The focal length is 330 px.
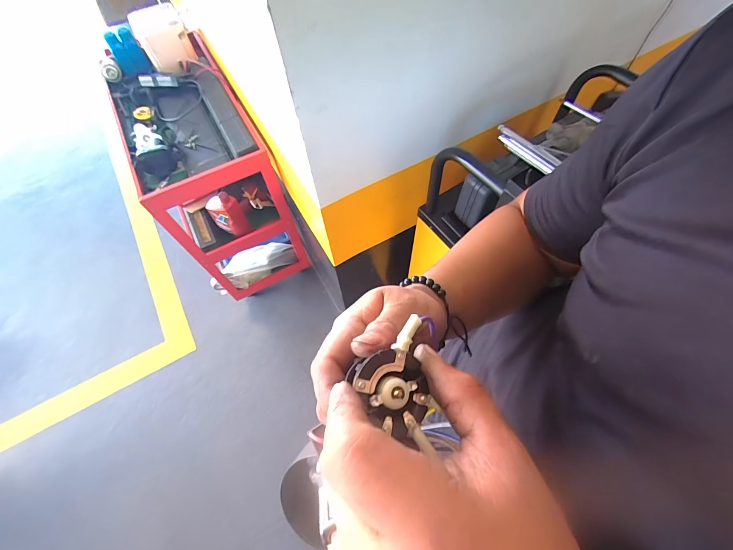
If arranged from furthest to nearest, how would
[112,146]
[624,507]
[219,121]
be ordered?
[112,146] > [219,121] > [624,507]

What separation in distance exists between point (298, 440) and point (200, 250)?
0.776m

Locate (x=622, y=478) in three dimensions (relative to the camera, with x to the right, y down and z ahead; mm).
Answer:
(153, 121, 199)

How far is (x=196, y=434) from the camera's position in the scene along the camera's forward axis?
4.165ft

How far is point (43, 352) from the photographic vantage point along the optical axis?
1444 millimetres

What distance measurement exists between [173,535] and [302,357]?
2.377ft

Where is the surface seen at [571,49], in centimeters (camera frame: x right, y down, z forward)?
(43.0, -47.4, 70.1)

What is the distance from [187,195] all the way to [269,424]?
0.886m

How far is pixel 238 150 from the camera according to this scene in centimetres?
87.7

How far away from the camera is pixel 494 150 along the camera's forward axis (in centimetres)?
78.0

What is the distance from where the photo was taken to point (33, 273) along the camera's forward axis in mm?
1678

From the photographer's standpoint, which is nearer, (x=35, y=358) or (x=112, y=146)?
(x=35, y=358)

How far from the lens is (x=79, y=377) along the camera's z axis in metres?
1.370

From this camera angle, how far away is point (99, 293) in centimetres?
149.1

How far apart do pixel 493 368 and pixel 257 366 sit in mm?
1217

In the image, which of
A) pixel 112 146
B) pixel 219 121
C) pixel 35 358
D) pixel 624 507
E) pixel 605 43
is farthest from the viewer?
pixel 112 146

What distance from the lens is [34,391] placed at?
133.5 cm

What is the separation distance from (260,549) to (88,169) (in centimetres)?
210.6

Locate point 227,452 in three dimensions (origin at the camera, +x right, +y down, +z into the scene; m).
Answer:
(-0.523, 0.668, 1.257)

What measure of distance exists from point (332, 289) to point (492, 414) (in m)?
1.252

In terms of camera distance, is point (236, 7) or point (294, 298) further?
point (294, 298)

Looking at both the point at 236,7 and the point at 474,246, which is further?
the point at 236,7

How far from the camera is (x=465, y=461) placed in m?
0.133
